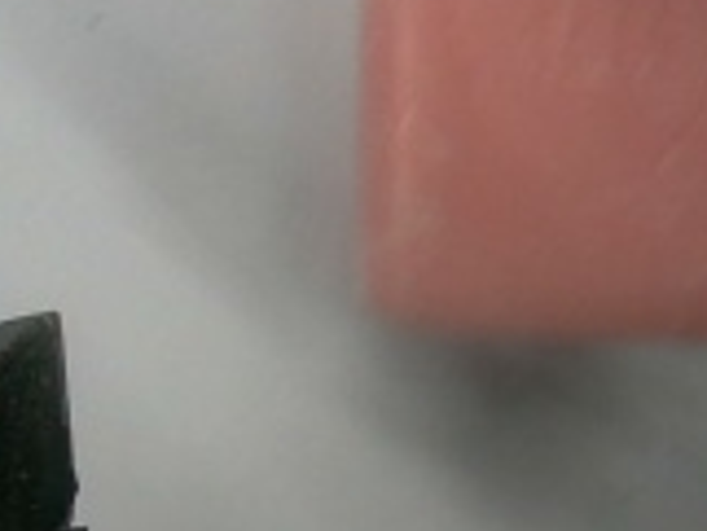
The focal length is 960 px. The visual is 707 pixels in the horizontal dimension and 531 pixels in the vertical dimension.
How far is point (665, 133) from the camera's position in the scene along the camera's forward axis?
0.107 m

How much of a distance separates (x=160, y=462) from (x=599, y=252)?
8.0 centimetres

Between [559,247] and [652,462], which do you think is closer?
[559,247]

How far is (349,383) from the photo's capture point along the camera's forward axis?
5.81 inches

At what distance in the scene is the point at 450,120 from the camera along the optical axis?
0.112 metres

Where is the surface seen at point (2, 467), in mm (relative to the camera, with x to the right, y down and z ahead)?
(-29, 17, 79)

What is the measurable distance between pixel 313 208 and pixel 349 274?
0.037ft

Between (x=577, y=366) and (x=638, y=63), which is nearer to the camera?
(x=638, y=63)

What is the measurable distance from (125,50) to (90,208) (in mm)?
24

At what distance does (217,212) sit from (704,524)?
0.089 meters

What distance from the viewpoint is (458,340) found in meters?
0.144

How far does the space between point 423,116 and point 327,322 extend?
0.146ft

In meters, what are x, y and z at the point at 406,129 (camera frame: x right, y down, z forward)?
(0.006, -0.016, 0.114)

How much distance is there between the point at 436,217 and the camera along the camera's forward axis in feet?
0.373

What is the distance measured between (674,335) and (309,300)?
0.056 meters

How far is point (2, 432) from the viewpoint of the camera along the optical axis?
79 mm

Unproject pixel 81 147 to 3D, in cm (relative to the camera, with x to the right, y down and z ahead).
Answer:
(-4.1, -1.8, 14.7)

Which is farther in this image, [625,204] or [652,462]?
[652,462]

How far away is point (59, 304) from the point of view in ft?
0.495

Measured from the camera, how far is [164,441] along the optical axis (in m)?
0.152

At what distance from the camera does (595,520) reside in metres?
0.146
